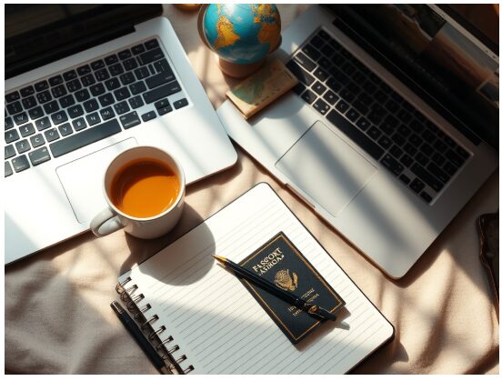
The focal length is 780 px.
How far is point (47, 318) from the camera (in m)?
0.877
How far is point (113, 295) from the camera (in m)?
0.888
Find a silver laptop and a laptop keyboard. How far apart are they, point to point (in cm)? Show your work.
Silver laptop: pixel (381, 122), depth ≈ 93.0 cm
Laptop keyboard: pixel (88, 105), depth ≈ 91.7 cm
Gap in the image plane ≈ 34.7 cm
Depth gap = 93.0 - 91.7 = 1.3 cm
Straight-line distance = √(gap in the image plane² + depth gap²) = √(34.7² + 1.3²) = 34.7 cm
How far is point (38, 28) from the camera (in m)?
0.898
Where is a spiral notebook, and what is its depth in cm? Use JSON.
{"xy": [225, 305], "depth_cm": 87.0}
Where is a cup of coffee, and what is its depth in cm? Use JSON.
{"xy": [141, 194], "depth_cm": 85.4}
